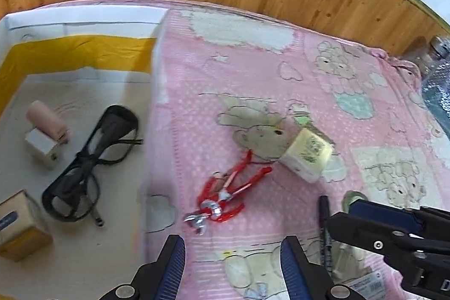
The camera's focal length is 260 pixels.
Tell me if the cream box is wider than 4 in.
Answer:
Nope
Which is closer: the small brown carton, the cream box?
Answer:
The small brown carton
How far does the camera sit from the white cube?
Answer:
9.2 in
